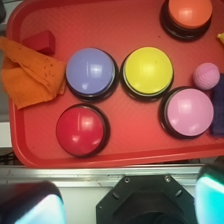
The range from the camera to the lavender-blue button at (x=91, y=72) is 0.264 meters.
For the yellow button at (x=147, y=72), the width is 0.079 meters.
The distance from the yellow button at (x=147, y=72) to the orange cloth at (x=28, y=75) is 0.183 meters.
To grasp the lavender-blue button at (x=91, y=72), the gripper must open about 0.074 meters.
